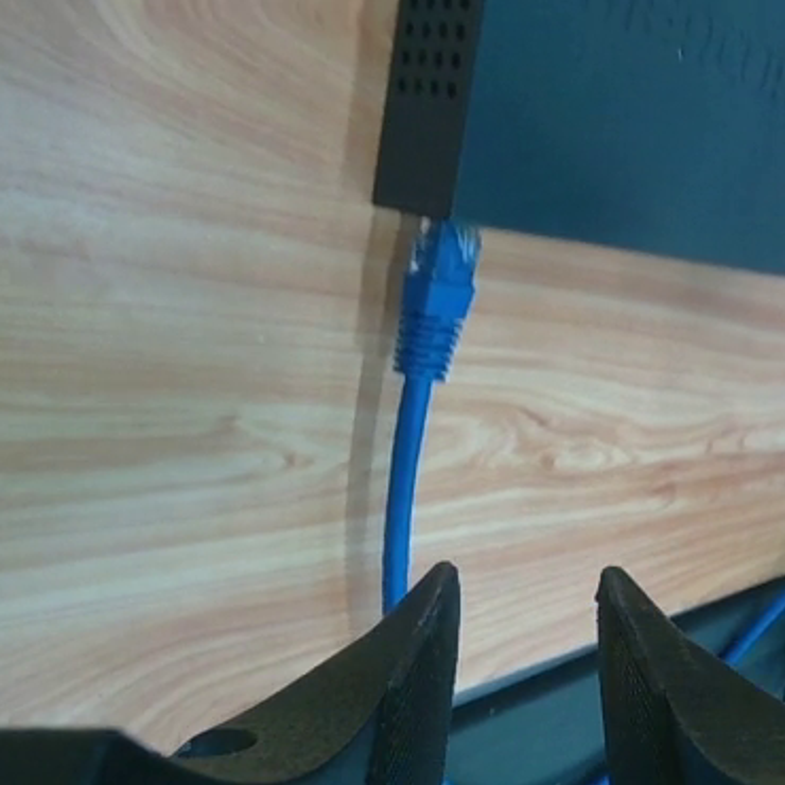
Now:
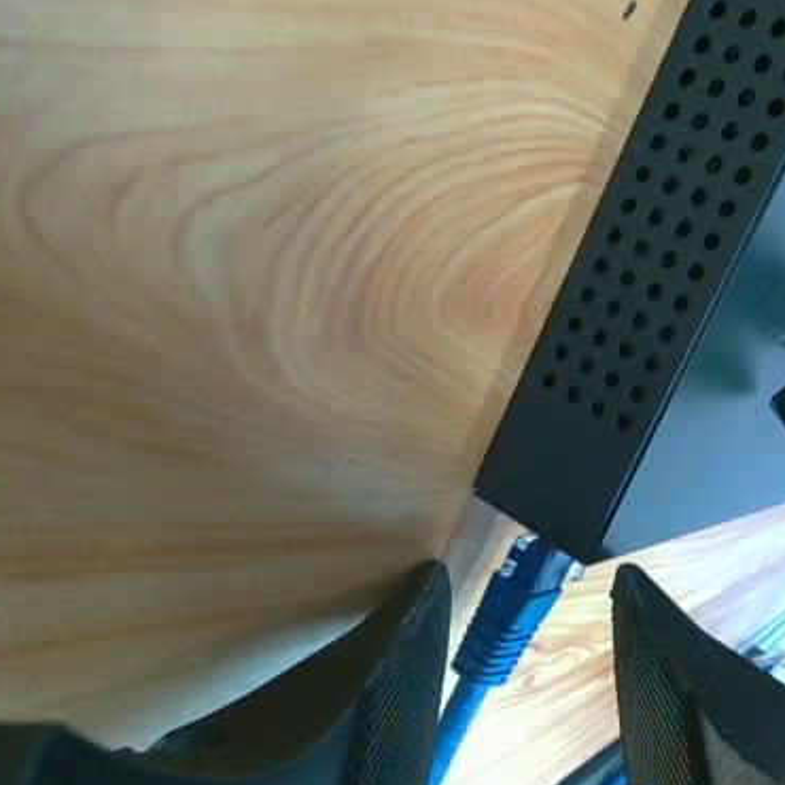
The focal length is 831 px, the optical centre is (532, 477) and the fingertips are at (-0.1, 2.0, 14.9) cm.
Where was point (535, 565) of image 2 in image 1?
[432, 252]
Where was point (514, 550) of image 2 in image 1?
[419, 252]
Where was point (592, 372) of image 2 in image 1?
[426, 60]
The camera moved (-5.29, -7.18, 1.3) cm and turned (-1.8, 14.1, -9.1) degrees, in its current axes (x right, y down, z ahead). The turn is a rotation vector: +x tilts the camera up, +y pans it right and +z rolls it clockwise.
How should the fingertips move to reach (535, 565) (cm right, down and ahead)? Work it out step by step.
In image 1: (432, 252)
Lens distortion: small
Corrected for the turn = (432, 252) rotated by (1.8, -14.1, 9.1) degrees = (255, 179)
Disparity in y = 179 - 565 = -386 px
Pixels from centre = 179 - 477 = -298 px
Depth = (focal length × move down - pixels from centre × move ahead) / disparity = (831 × (-7.18) - (-298) × 1.3) / (-386) = (-5966.58 - (-387.4)) / (-386) = -5579.18 / (-386) = 14.5 cm
Right of the camera = (x - centre x) × depth / focal length = (535 - 532) × 14.5 / 831 = 0.1 cm
Down from the camera = (y - centre y) × depth / focal length = (565 - 477) × 14.5 / 831 = 1.5 cm
From the fingertips = (right, down, depth) - fingertips = (0.1, 1.5, 14.5) - (-0.1, 2.0, 14.9) = (0.2, -0.5, -0.4) cm
Would the fingertips close on that exact spot? yes
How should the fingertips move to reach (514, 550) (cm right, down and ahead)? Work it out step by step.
In image 1: (419, 252)
Lens distortion: small
Corrected for the turn = (419, 252) rotated by (1.8, -14.1, 9.1) degrees = (241, 176)
Disparity in y = 176 - 550 = -374 px
Pixels from centre = 176 - 477 = -301 px
Depth = (focal length × move down - pixels from centre × move ahead) / disparity = (831 × (-7.18) - (-301) × 1.3) / (-374) = (-5966.58 - (-391.3)) / (-374) = -5575.28 / (-374) = 14.9 cm
Right of the camera = (x - centre x) × depth / focal length = (514 - 532) × 14.9 / 831 = -0.3 cm
Down from the camera = (y - centre y) × depth / focal length = (550 - 477) × 14.9 / 831 = 1.3 cm
From the fingertips = (right, down, depth) - fingertips = (-0.3, 1.3, 14.9) - (-0.1, 2.0, 14.9) = (-0.2, -0.7, 0.0) cm
Would the fingertips close on that exact spot? maybe
